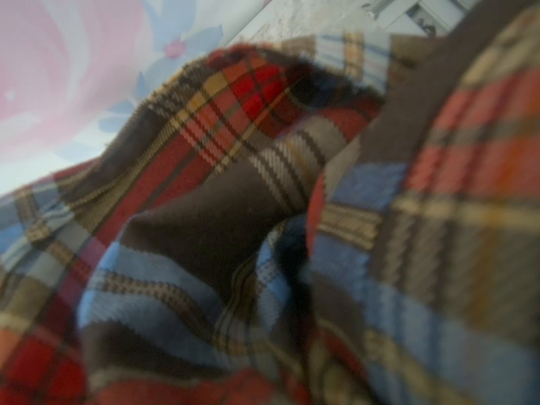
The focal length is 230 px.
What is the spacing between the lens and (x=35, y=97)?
0.356 ft

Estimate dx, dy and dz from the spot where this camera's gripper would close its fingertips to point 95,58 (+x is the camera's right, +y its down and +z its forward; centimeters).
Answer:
(-8.3, -12.7, 2.1)

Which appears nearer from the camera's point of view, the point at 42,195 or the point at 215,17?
the point at 42,195

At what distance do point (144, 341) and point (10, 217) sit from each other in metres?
0.054

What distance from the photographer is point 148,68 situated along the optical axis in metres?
0.140

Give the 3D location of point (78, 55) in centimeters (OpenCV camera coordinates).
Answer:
(-10.3, -7.4, 10.8)

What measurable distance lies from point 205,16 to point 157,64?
0.042 m

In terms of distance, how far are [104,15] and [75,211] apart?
10.3 cm

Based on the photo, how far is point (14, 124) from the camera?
111mm

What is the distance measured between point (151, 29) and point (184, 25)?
0.021m

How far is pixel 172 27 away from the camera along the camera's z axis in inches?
5.15

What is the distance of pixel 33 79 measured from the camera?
0.335ft

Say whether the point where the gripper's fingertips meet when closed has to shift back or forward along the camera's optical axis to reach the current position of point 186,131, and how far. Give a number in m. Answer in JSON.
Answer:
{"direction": "back", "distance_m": 0.020}

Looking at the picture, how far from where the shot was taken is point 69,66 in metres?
0.109

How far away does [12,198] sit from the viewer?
2.31 inches

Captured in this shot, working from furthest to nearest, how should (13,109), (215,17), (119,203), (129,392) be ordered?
(215,17), (13,109), (119,203), (129,392)

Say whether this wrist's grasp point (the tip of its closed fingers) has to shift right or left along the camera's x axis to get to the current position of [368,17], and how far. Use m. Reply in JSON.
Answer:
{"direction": "right", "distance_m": 0.070}

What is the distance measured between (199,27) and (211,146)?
114mm

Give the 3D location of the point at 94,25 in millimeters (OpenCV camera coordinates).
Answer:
(-90, -85, 104)

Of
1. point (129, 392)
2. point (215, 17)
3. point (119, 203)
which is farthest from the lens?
point (215, 17)

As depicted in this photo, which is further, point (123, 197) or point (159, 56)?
point (159, 56)

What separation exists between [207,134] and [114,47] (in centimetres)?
10.0

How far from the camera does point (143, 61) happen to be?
0.135 m

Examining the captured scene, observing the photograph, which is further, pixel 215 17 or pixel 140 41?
pixel 215 17

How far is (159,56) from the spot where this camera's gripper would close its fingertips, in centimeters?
15.8

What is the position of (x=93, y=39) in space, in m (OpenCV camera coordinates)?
(-0.094, -0.082, 0.108)

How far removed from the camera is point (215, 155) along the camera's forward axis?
0.253ft
